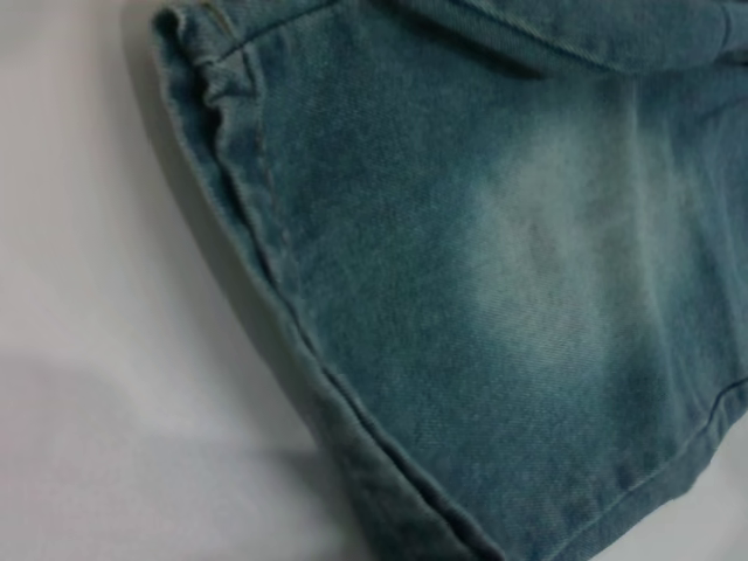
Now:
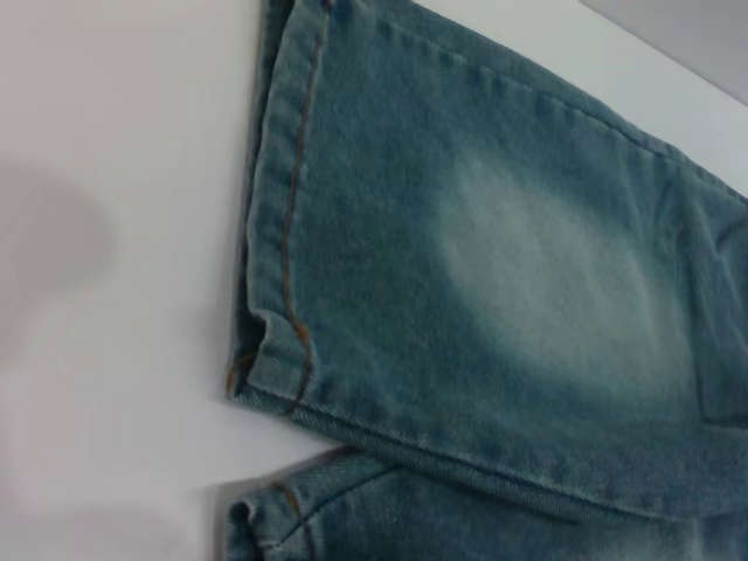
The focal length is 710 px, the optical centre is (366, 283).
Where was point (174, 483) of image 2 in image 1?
out of view
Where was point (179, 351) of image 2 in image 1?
out of view
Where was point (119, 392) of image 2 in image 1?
out of view
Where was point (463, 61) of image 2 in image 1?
out of view
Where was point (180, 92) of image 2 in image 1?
out of view
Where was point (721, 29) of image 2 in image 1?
out of view
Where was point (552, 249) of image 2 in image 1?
out of view
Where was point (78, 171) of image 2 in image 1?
out of view
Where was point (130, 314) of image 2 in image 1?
out of view
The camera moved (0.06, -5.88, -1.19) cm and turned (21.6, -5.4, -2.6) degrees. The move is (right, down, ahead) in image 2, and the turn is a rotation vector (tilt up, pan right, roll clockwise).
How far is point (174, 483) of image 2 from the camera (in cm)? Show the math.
Same point in image 1: out of view, so can't triangulate
Depth ~ 18.2 cm
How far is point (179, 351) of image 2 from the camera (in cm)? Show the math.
Same point in image 1: out of view, so can't triangulate
Depth ~ 19.3 cm
